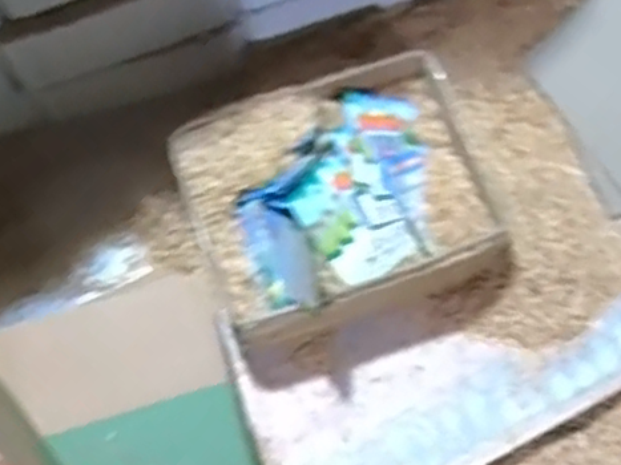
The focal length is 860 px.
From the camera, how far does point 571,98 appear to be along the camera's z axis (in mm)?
766

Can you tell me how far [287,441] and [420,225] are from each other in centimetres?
19.6

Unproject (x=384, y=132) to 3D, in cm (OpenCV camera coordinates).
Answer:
(5.9, -8.0, 68.4)

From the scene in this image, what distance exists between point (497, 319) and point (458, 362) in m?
0.047

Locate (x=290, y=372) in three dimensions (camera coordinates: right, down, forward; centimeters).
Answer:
(-1.6, 11.2, 68.5)

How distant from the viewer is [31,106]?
28.11 inches

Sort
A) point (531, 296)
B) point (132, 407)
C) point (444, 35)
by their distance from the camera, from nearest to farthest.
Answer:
point (132, 407) < point (531, 296) < point (444, 35)

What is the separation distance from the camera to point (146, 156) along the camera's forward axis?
72.6cm

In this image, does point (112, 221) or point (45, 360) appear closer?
point (45, 360)

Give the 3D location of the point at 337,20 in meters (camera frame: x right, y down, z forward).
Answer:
(0.024, -0.191, 0.774)

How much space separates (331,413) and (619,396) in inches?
9.26

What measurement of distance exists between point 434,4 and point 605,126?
188 mm

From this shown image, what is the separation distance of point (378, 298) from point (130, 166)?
0.780 ft

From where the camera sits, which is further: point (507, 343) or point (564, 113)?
point (564, 113)

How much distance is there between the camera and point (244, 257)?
65.1 cm

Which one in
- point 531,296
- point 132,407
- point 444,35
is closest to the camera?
point 132,407

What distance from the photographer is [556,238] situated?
68.8 cm

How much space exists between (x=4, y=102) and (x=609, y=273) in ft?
1.694

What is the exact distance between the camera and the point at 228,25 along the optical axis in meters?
0.721

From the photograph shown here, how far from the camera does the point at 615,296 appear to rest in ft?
2.303

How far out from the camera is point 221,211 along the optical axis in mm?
656

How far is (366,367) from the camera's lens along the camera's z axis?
2.253 ft

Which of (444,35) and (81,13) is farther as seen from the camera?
(444,35)
